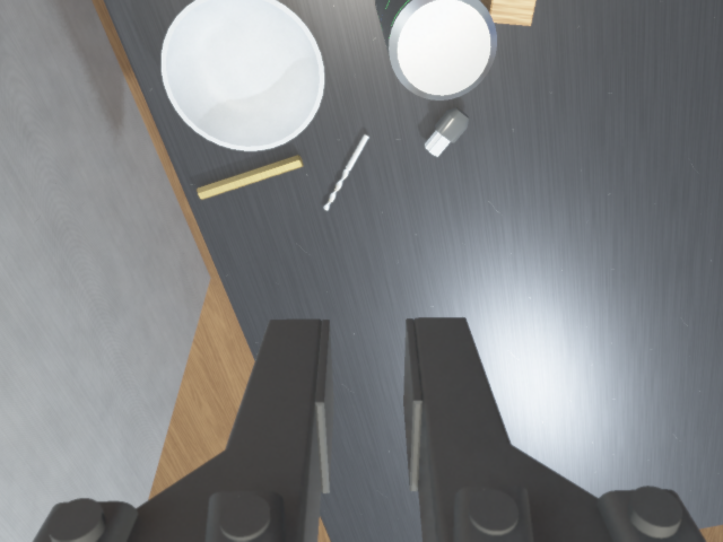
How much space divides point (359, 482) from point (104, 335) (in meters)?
0.498

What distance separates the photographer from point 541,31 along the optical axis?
44.0cm

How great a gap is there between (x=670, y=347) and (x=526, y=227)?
0.202 metres

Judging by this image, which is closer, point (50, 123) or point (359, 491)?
point (359, 491)

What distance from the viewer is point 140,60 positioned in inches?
17.43

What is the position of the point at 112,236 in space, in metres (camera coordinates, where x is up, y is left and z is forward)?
(0.056, 0.402, 1.076)

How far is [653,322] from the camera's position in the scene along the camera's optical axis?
0.582 meters

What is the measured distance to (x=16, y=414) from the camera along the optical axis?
0.751 m

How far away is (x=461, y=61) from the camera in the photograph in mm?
316

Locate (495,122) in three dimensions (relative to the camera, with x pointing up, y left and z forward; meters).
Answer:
(0.109, -0.098, 0.474)

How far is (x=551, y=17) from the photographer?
0.435 m

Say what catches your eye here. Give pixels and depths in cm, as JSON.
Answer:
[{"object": "can", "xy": [438, 44], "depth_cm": 31.2}, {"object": "bowl", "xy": [243, 72], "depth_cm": 44.5}, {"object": "plug", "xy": [447, 130], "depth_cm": 46.1}]

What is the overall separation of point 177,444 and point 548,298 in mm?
1484

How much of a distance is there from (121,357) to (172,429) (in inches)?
32.55

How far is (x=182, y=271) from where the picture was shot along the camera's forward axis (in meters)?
1.352

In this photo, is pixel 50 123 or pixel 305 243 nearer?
pixel 305 243

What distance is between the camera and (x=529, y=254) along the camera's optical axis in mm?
537

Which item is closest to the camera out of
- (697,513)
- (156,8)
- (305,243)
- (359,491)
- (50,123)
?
(156,8)
